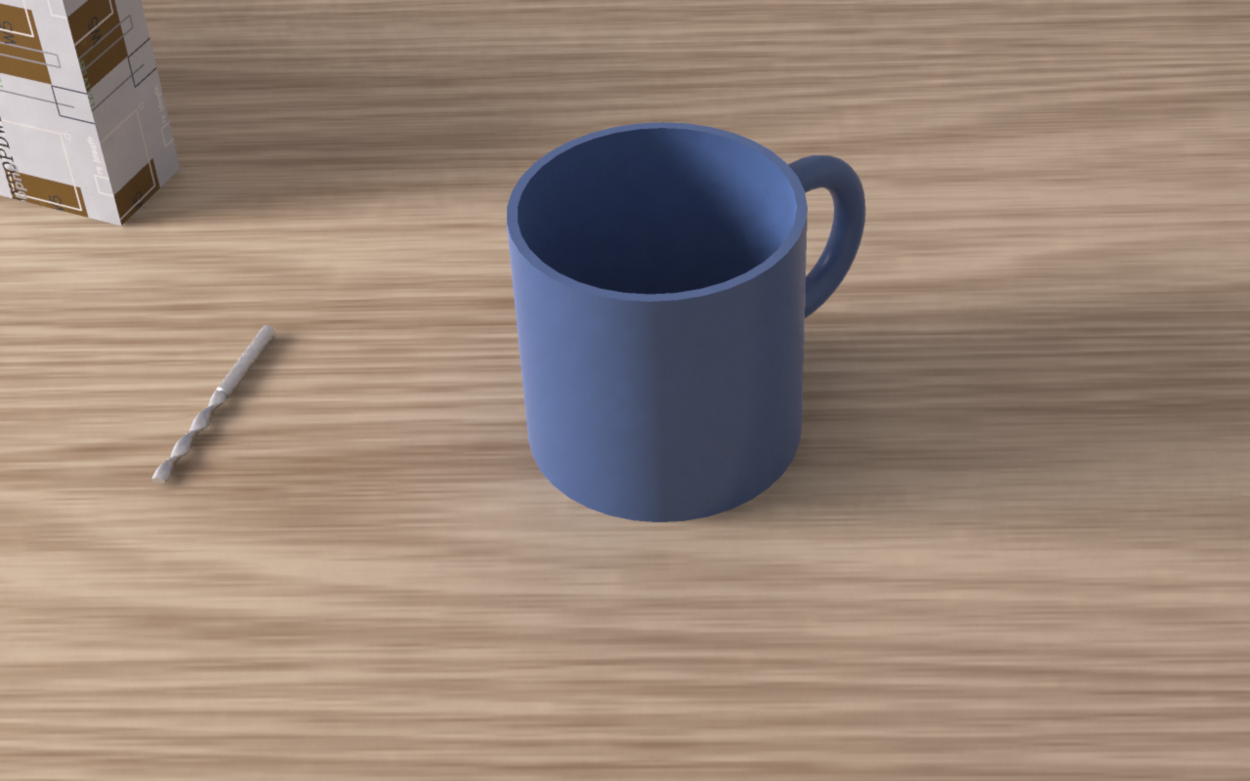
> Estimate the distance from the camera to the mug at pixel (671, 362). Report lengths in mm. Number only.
534
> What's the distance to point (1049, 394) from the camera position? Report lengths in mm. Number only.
609
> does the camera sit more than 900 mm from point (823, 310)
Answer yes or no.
No
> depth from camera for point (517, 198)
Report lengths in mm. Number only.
557
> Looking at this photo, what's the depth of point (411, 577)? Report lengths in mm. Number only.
562
